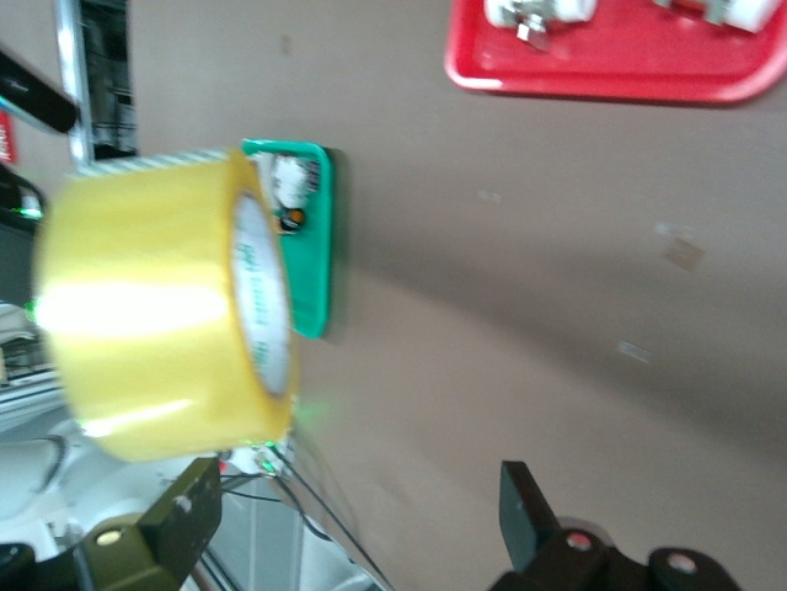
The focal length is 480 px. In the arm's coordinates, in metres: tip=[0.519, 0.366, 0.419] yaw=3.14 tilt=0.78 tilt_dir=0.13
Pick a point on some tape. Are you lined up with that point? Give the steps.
Tape: at (162, 313)
Where the gripper would land if it went straight down: (682, 289)
Error right in the picture ~ -0.041 m
Error up in the picture ~ 0.058 m (as if seen from straight overhead; perspective puts the point's pixel below the landing spot)
Picture right, in the arm's axes = (cos(yaw), sin(yaw)) = (cos(3.14), sin(3.14)) = (-1.000, 0.002)
Picture up, in the arm's axes = (-sin(yaw), cos(yaw)) = (-0.002, -1.000)
Move = error right * picture right + error up * picture up = -0.041 * (-1.000, 0.002) + 0.058 * (-0.002, -1.000) = (0.041, -0.058) m
New position = tip + move = (0.519, 0.366) + (0.041, -0.058) = (0.560, 0.308) m
Distance to move = sqrt(0.041**2 + (-0.058)**2) = 0.071 m
Lined up (within 0.02 m)? 0.071 >= 0.02, so no
